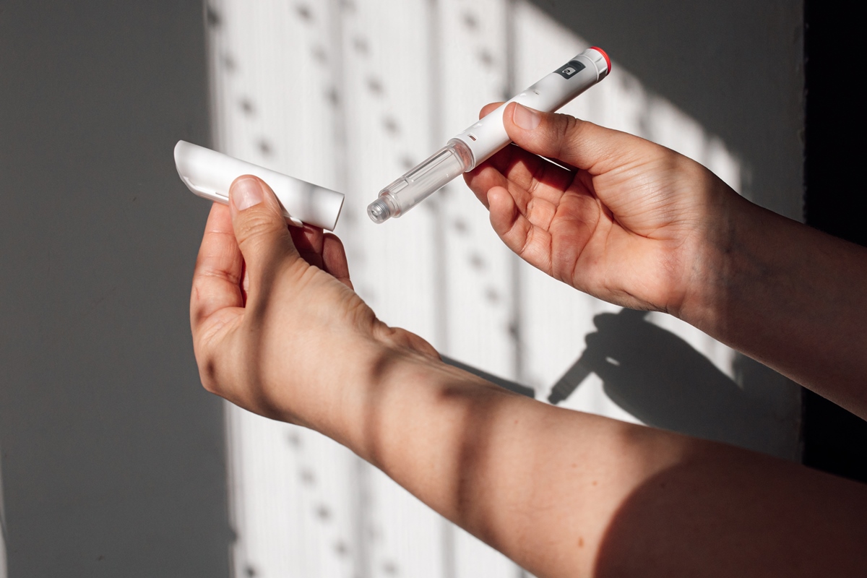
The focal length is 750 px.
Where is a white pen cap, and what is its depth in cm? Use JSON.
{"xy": [285, 187], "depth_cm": 35.6}
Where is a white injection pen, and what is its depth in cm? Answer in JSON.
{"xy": [487, 135], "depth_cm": 36.7}
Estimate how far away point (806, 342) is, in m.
0.38
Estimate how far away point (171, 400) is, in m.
0.43
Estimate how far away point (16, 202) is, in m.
0.39
